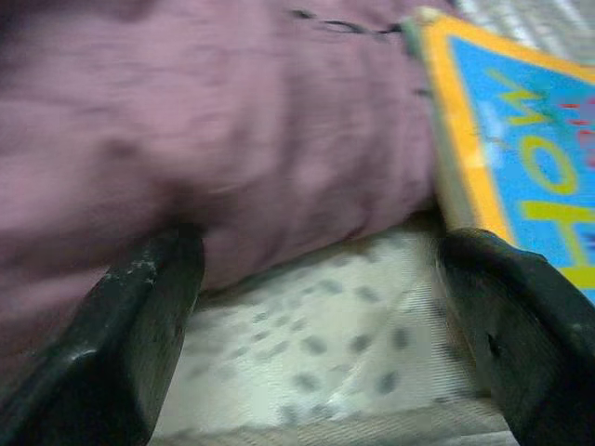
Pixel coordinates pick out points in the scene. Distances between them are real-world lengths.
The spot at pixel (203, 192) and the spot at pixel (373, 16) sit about 4.2 inches from each other.
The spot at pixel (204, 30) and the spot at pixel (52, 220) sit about 2.3 inches from each other.
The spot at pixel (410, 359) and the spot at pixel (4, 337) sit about 4.4 inches from each other.
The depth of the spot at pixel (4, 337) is 2.8 inches.
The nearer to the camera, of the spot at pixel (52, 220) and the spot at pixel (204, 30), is the spot at pixel (52, 220).
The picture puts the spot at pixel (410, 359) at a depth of 5.0 inches.
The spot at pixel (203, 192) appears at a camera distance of 3.3 inches.
